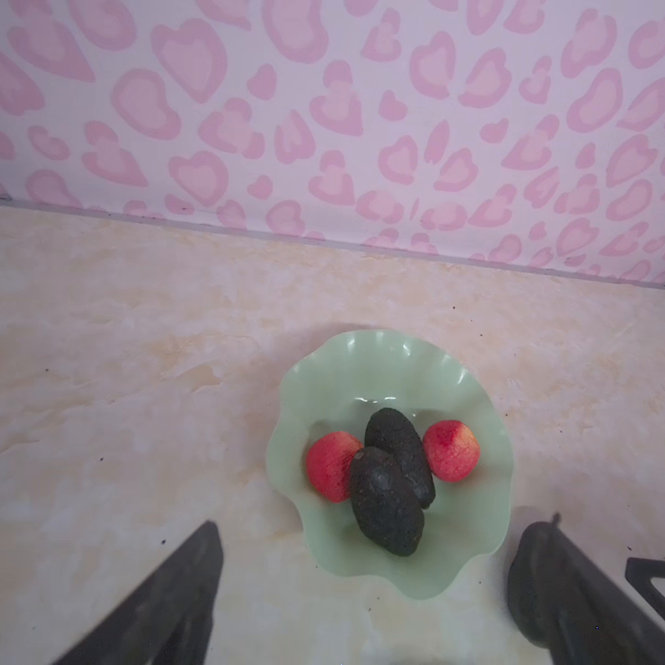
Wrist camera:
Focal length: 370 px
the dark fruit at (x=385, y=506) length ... 3 inches.
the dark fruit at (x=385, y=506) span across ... 2 inches.
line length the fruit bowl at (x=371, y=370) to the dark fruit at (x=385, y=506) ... 6 inches.
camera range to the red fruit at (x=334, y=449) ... 13 inches.
